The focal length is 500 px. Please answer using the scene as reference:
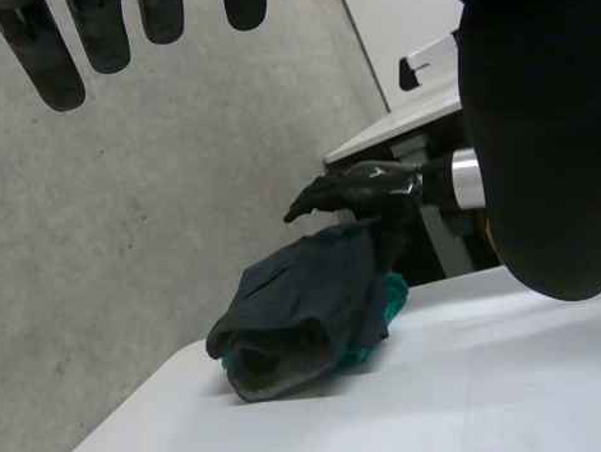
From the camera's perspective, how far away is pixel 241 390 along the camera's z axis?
58.0cm

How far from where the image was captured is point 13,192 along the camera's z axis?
0.706 meters

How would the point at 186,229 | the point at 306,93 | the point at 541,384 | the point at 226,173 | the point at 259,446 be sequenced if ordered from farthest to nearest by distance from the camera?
the point at 306,93, the point at 226,173, the point at 186,229, the point at 259,446, the point at 541,384

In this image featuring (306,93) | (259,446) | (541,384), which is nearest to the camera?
(541,384)

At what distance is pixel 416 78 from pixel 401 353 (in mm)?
1600

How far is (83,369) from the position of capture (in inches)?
28.57

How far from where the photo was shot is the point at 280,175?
4.729ft

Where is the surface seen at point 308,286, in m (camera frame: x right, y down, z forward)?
(0.008, 0.069, 0.570)

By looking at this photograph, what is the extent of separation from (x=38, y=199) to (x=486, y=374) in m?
0.658

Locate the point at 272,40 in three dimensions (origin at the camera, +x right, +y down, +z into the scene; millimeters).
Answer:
(-96, -625, 1675)

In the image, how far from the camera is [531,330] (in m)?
0.499

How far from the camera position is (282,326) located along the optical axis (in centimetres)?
54.7

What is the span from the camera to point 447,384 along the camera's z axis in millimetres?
470

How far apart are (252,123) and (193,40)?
269mm

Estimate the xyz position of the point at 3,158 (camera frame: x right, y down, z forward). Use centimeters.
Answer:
(-44.1, -10.0, 70.7)

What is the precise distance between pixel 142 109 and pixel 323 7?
1514 mm

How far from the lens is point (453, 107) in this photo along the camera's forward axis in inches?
61.95

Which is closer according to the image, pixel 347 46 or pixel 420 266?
pixel 420 266

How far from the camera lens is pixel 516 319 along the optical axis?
1.731ft

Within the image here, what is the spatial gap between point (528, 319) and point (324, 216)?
44.47 inches

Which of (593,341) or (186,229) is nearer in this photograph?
(593,341)

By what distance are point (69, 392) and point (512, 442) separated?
1.930 ft

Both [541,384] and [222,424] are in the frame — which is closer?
[541,384]
